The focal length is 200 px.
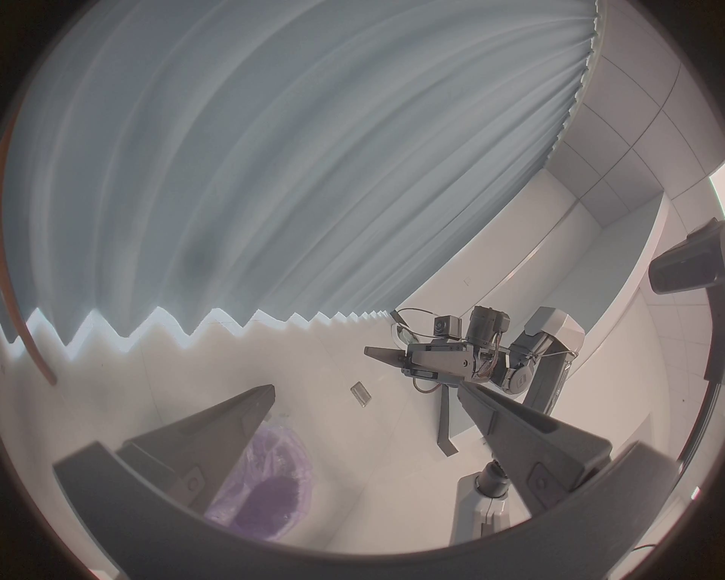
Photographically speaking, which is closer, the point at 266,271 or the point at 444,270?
the point at 266,271

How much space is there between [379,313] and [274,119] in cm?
199.8

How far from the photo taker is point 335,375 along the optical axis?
931mm

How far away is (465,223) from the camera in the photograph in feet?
4.43

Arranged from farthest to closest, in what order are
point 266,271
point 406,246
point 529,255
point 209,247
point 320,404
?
point 529,255, point 406,246, point 320,404, point 266,271, point 209,247

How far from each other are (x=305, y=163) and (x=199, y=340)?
2.034ft

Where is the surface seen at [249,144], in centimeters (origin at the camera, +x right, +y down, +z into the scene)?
(-21.4, -27.7, 28.6)

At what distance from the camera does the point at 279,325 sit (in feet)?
2.89

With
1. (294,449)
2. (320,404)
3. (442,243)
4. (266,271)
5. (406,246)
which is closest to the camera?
(294,449)

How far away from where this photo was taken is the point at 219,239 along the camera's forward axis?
1.216ft

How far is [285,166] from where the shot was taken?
32.0 cm

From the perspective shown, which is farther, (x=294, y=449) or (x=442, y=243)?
(x=442, y=243)

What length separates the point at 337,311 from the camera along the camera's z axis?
4.107 ft

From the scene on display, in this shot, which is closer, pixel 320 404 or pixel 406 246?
pixel 320 404

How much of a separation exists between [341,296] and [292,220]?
0.62m

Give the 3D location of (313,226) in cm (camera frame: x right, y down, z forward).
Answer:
(-14.1, -18.5, 54.0)

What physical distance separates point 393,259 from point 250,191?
0.85m

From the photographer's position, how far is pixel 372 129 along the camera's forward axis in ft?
1.41

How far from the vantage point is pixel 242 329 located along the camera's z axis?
69.7 centimetres

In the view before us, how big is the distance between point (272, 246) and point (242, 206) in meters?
0.21

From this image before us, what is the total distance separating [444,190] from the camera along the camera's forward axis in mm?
779

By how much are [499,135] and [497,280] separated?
5.482 feet

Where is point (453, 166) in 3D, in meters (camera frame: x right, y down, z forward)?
(0.362, -0.495, 0.659)
